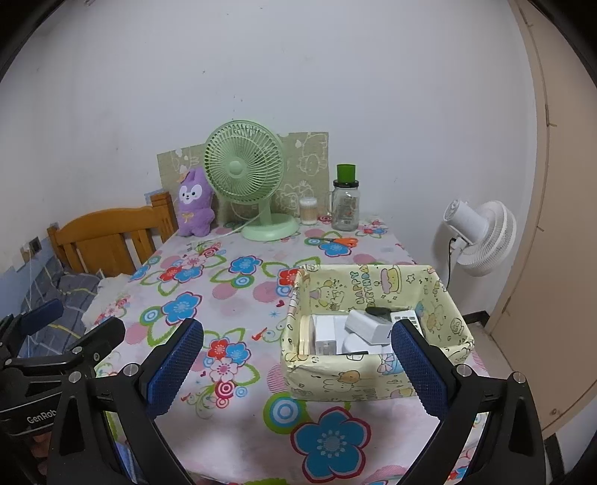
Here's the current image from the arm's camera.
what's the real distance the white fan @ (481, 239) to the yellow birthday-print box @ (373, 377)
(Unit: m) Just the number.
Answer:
0.697
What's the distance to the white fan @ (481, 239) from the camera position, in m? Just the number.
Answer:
0.580
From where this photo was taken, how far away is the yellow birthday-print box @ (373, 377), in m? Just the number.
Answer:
0.177
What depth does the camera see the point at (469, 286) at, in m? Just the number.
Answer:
0.954
